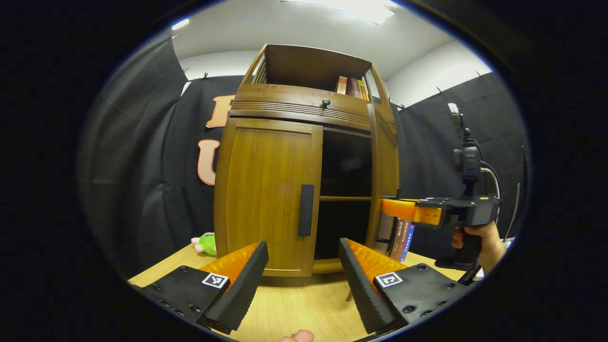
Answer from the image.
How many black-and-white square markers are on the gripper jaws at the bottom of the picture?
There are two square markers, one on each jaw.
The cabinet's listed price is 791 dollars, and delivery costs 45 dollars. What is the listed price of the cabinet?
The cabinet's listed price is 791 dollars.
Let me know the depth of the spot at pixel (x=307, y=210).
350 millimetres.
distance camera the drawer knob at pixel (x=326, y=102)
404 millimetres.
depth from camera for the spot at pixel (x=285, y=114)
393 millimetres.
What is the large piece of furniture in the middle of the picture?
It is a brown wooden cabinet.
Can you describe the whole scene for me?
A wooden cabinet stands on a light wooden surface, with its right side open to show dark shelving inside. Black curtains hang around it, and a hand on the right holds a black and orange device. Two gripper jaws reach in from the bottom of the view.
